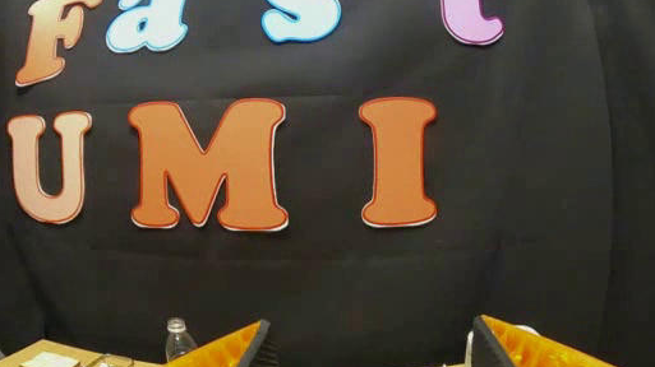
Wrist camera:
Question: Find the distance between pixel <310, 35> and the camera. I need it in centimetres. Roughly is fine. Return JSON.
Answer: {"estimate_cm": 88}

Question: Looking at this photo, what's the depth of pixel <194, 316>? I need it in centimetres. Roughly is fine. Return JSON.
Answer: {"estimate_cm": 89}

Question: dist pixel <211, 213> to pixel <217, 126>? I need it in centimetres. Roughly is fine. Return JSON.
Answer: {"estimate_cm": 22}

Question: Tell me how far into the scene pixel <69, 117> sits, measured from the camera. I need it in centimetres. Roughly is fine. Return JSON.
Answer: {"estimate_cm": 87}

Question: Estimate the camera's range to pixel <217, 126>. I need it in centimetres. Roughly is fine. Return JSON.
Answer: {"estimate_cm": 87}

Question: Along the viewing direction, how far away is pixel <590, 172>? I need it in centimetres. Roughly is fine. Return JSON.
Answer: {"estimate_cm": 87}

